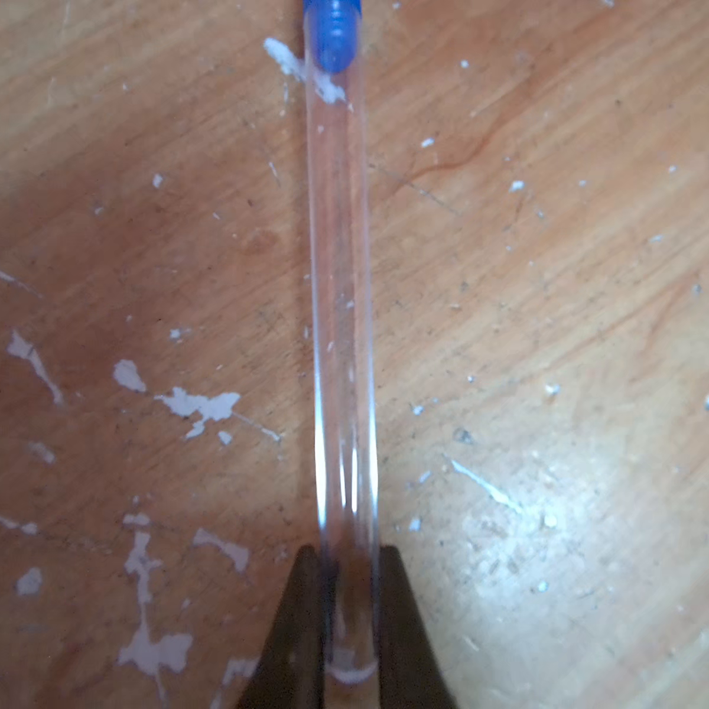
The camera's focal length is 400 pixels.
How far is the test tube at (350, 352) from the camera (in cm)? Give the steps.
Physical span ~ 1.5 cm
Edge pixels: (314, 353), (372, 352)
Span in the image = sqrt((372 - 314)**2 + (353 - 352)**2) = 58 px
Distance = focal length * physical span / span in the image = 400 * 1.5 / 58 = 10.3 cm
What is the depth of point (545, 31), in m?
0.115
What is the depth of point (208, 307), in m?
0.104
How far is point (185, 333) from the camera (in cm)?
10.3
